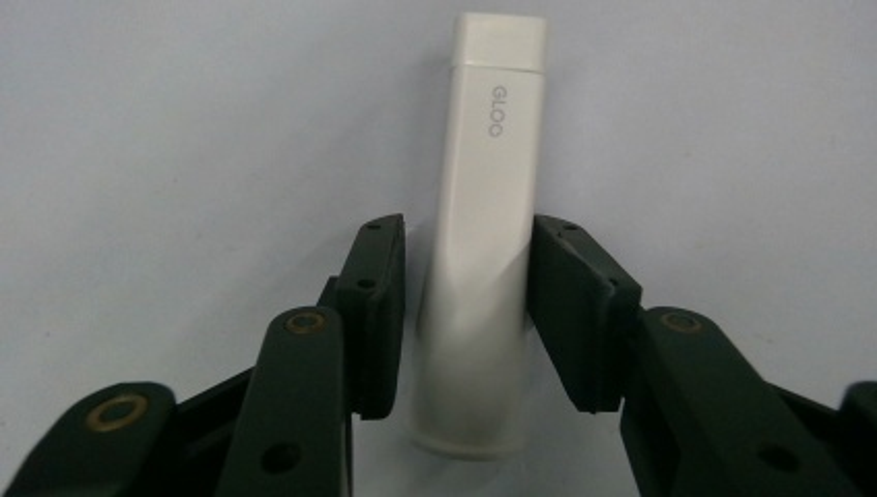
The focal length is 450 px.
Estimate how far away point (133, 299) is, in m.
0.112
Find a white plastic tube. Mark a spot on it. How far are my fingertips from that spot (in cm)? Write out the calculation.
Where the fingertips would meet: pixel (479, 274), depth ≈ 11.2 cm
White plastic tube: pixel (466, 427), depth ≈ 8.3 cm
Ahead = object depth − fingertip depth = 8.3 − 11.2 = -2.9 cm
Right of the fingertips ≈ -0.5 cm
Down from the fingertips ≈ 2.7 cm
Distance = √(ahead² + right² + down²) = √((-2.9)² + (-0.5)² + 2.7²) = 4.0 cm
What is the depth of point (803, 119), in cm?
10.6
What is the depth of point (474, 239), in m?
0.089
